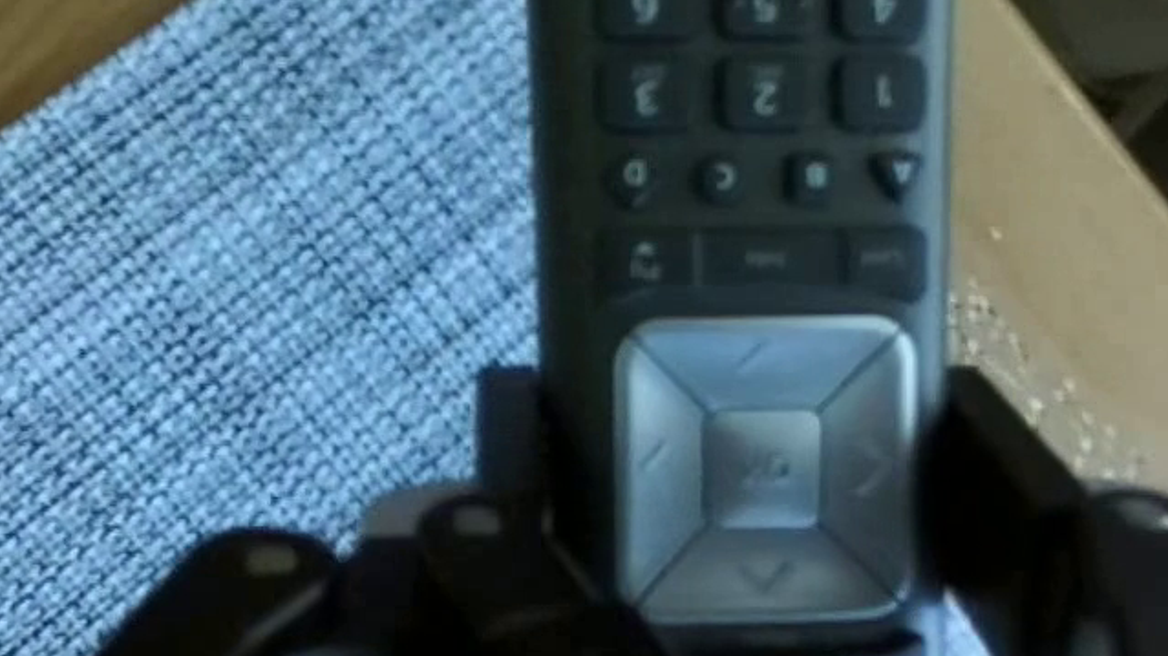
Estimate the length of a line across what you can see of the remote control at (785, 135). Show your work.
Real span ≈ 4.5 cm
Edge pixels: (536, 135), (945, 135)
Span in pixels = 945 - 536 = 409 px
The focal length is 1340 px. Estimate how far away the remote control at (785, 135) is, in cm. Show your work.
Distance from the camera = focal length × real span / span in pixels = 1340 × 4.5 / 409 = 14.7 cm
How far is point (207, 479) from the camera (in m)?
0.217
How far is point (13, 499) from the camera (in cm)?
20.8
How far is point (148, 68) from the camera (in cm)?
21.0
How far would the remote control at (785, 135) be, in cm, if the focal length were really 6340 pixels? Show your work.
Distance from the camera = focal length × real span / span in pixels = 6340 × 4.5 / 409 = 69.8 cm
